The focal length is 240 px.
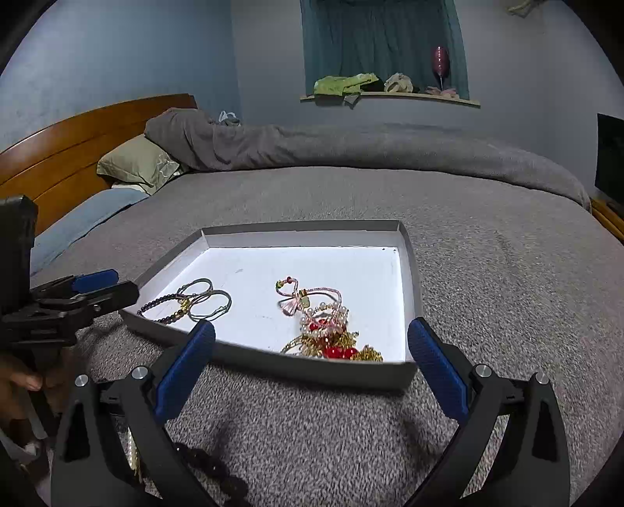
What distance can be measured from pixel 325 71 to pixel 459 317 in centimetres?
252.4

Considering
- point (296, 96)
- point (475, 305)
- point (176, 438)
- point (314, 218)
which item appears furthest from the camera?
point (296, 96)

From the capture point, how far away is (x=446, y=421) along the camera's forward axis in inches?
4.15

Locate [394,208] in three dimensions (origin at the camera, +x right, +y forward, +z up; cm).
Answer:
(15.0, 40.0, 8.4)

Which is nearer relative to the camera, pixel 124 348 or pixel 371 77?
pixel 124 348

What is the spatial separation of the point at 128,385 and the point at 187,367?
2.7 centimetres

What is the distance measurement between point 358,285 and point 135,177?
1089 millimetres

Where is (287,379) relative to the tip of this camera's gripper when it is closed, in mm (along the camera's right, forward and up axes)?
(-17, 24, -50)

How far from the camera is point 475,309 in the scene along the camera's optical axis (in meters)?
0.177

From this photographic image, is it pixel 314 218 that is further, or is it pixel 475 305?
pixel 314 218

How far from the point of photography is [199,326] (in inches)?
3.86

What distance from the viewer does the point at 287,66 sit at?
1.727 meters

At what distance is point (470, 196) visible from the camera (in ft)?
1.355

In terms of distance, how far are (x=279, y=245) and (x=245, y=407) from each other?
0.220 meters

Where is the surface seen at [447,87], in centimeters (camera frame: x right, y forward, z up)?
(137.2, 164.9, 166.6)

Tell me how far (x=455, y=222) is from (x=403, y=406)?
30.6cm

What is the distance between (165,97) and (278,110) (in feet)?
3.723

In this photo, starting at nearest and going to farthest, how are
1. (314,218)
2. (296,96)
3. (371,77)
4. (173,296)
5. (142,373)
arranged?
1. (142,373)
2. (173,296)
3. (314,218)
4. (371,77)
5. (296,96)

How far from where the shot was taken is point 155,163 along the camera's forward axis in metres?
0.869

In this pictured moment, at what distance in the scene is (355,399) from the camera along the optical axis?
0.439 ft

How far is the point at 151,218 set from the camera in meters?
0.554

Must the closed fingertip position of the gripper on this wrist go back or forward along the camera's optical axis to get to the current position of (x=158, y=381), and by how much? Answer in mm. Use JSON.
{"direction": "back", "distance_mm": 68}

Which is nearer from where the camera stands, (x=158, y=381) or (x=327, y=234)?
(x=158, y=381)

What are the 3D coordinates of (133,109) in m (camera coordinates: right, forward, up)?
(-1.070, 0.959, 0.889)

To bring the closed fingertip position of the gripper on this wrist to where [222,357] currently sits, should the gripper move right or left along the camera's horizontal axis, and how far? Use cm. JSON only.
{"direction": "left", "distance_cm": 6.5}

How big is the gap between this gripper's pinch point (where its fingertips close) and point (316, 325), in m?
0.056

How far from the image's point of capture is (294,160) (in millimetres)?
752
